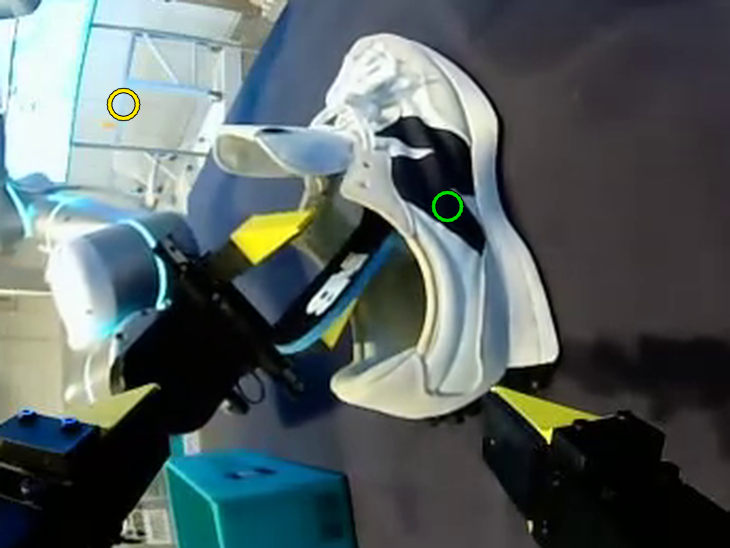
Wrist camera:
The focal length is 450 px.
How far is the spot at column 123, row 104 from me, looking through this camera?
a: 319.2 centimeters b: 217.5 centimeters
a: 319.2 centimeters
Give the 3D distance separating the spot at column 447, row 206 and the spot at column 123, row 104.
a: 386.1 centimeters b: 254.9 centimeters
a: 386.1 centimeters
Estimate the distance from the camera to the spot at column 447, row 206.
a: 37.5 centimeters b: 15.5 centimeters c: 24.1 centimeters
c: 24.1 centimeters
